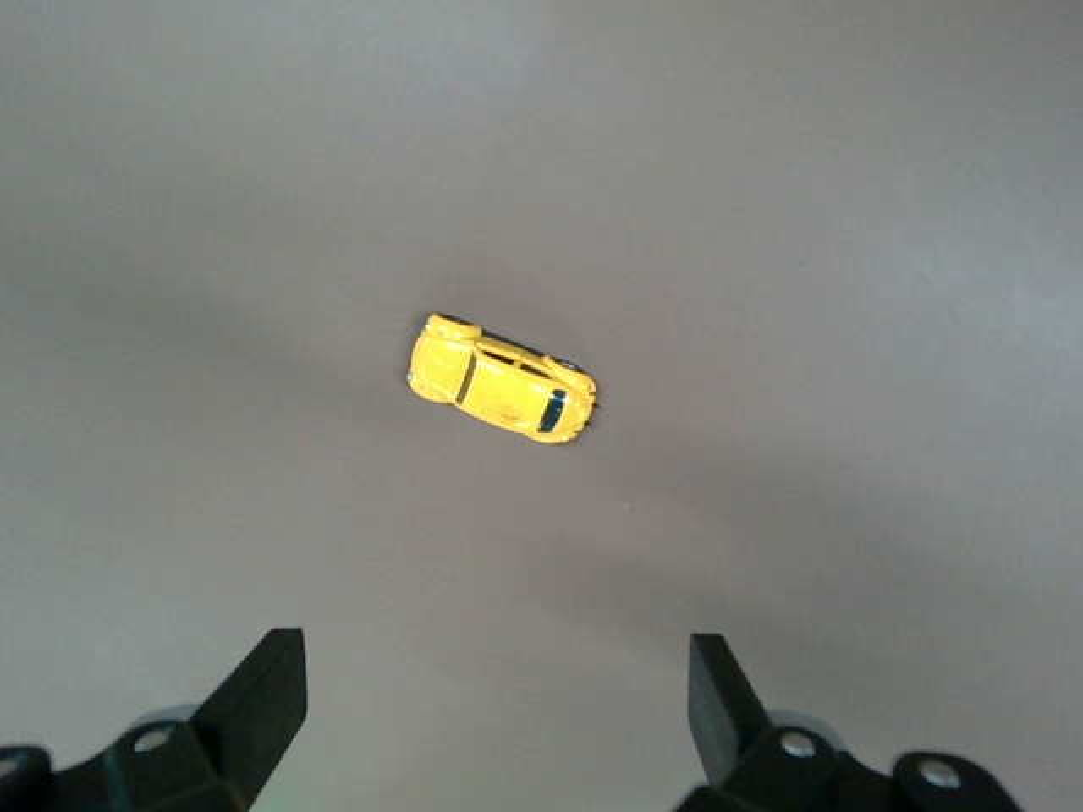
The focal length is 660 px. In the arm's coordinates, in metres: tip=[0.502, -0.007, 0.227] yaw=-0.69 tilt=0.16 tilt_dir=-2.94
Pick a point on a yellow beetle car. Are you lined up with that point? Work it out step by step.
Yellow beetle car: pixel (532, 393)
Going straight down, the gripper lands at: (559, 428)
Gap right in the picture ≈ -0.014 m
Gap up in the picture ≈ 0.021 m
Picture right, in the arm's axes = (cos(yaw), sin(yaw)) = (cos(-0.69), sin(-0.69)) = (0.771, -0.637)
Picture up, in the arm's axes = (-sin(yaw), cos(yaw)) = (0.637, 0.771)
Move = gap right * picture right + gap up * picture up = -0.014 * (0.771, -0.637) + 0.021 * (0.637, 0.771) = (0.003, 0.025) m
Target = tip + move = (0.502, -0.007) + (0.003, 0.025) = (0.505, 0.018) m
Length of the move = sqrt(0.003^2 + 0.025^2) = 0.025 m
Lined up (within 0.02 m)? 0.025 >= 0.02, so no
